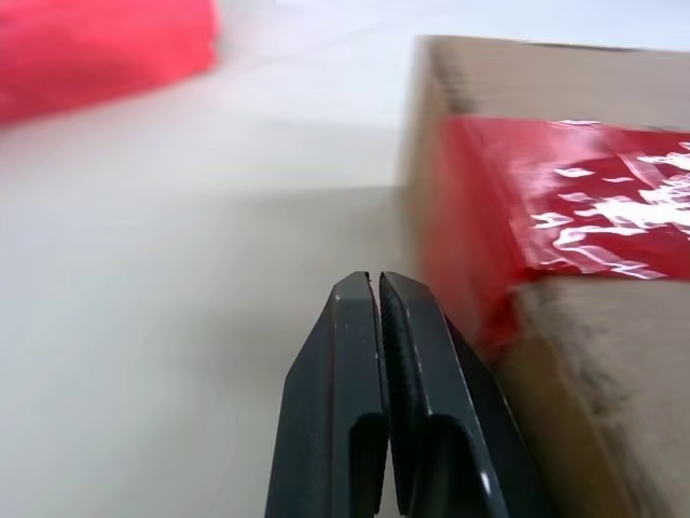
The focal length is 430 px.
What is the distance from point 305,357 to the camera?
0.067m

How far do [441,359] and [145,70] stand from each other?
8.29 inches

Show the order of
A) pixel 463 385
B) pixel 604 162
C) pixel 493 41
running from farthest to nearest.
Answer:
1. pixel 493 41
2. pixel 604 162
3. pixel 463 385

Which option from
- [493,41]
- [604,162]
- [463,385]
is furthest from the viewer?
[493,41]

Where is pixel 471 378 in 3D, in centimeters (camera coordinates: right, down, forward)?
(1.9, 1.8, 6.3)

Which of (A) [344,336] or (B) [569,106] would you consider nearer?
(A) [344,336]

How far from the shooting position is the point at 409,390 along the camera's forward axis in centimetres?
6.2

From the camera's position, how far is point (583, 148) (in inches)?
3.40

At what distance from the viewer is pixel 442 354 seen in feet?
0.214

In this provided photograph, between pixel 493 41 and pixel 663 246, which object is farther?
pixel 493 41

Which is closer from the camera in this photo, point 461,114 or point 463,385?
point 463,385

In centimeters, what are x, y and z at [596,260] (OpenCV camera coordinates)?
(4.0, 0.0, 6.7)

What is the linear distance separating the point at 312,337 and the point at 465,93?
0.068 m

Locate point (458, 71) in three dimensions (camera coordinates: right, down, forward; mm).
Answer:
(29, -47, 107)

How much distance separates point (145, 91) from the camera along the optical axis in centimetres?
21.8

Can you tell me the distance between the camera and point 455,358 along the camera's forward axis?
66 mm

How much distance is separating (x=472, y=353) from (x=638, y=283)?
1.09 inches

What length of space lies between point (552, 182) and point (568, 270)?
21 millimetres

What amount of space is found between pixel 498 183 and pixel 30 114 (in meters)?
0.221

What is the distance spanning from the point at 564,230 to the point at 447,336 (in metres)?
0.026

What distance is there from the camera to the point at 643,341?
0.060 m

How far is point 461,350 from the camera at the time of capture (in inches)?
2.69

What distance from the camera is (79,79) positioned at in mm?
197
